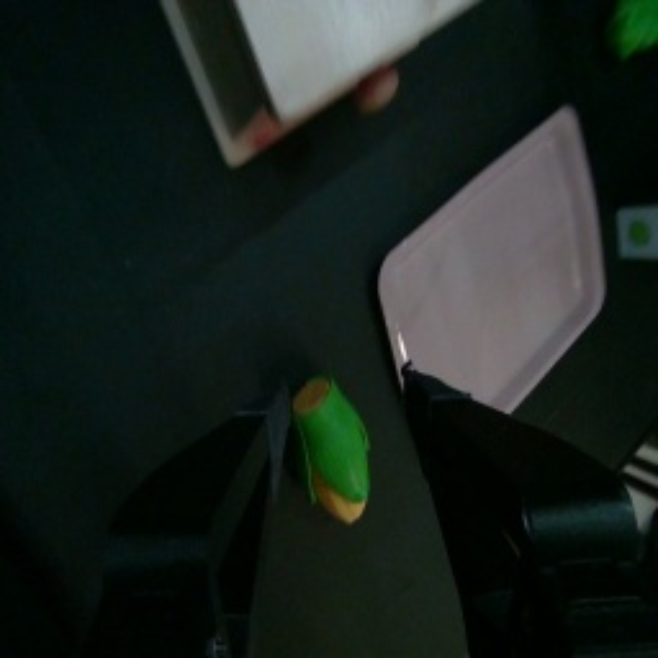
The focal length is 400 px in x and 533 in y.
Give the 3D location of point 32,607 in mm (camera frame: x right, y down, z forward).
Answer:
(-148, 103, 198)

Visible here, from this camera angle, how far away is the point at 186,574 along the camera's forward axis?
69 mm

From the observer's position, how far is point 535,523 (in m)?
0.07

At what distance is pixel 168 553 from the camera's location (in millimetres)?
69

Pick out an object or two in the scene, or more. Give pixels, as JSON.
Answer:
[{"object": "corn", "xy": [330, 448]}, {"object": "black table", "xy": [155, 309]}]

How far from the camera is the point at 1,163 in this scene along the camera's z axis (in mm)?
187

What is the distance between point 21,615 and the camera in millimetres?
197

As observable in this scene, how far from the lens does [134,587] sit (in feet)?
0.23

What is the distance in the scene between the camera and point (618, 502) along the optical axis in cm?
7.3

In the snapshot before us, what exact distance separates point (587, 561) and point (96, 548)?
238mm

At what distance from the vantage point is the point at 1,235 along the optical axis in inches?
7.46

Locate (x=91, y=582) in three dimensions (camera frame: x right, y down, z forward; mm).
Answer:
(-132, 104, 220)
